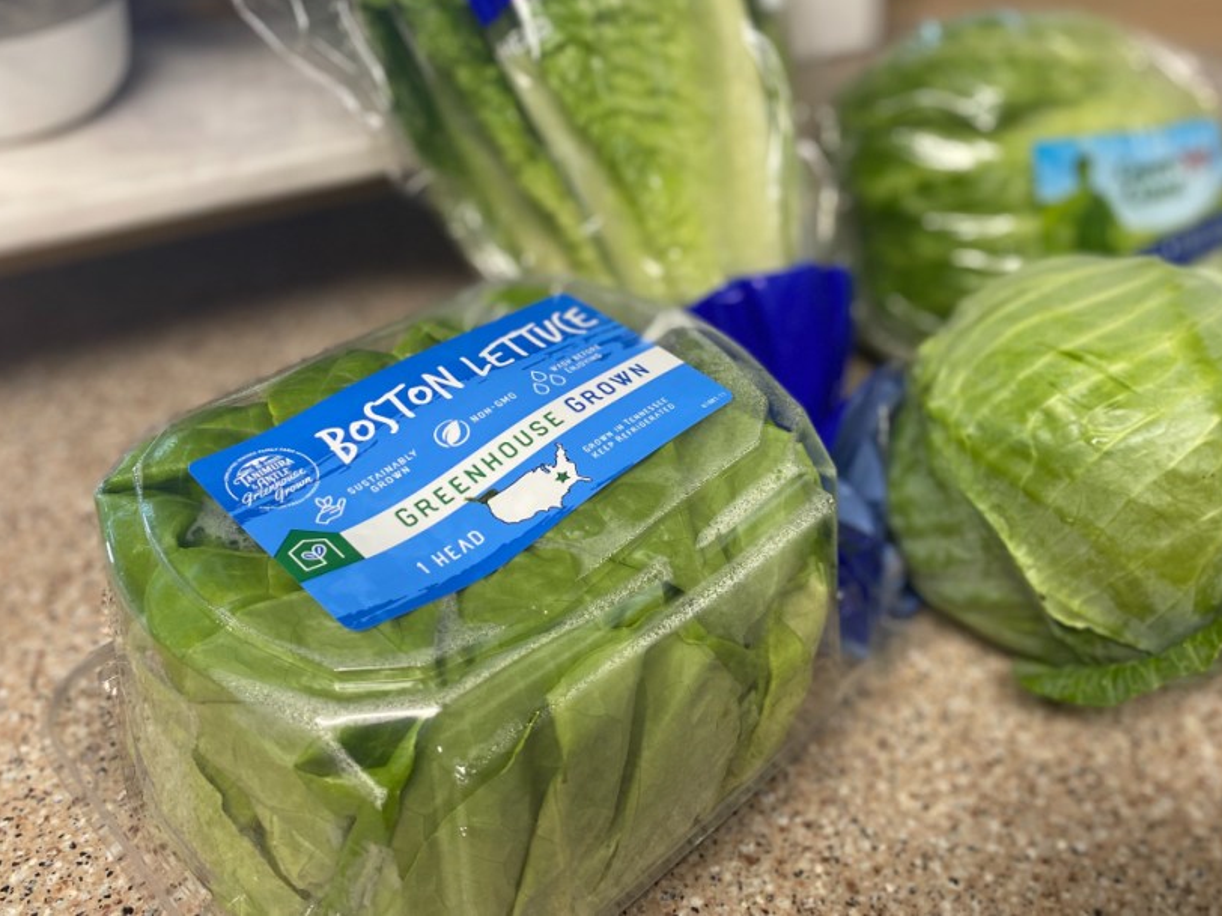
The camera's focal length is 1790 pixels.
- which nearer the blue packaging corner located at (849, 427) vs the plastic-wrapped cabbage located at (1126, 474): The plastic-wrapped cabbage
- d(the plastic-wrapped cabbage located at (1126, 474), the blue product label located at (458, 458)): 201 millimetres
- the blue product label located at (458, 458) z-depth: 503 millimetres
